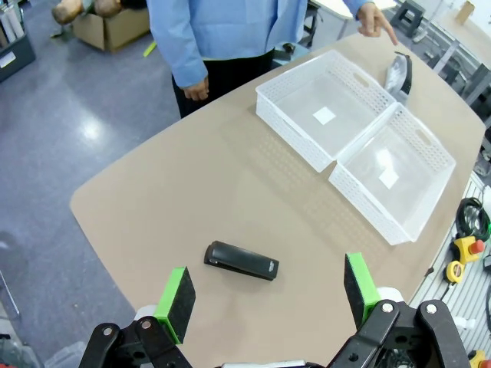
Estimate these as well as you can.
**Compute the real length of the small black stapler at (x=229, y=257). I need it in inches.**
4.5

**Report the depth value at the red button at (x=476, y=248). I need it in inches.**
23.2

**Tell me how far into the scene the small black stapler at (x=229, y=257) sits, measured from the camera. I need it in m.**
0.408

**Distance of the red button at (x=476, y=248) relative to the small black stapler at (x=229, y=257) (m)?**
0.713

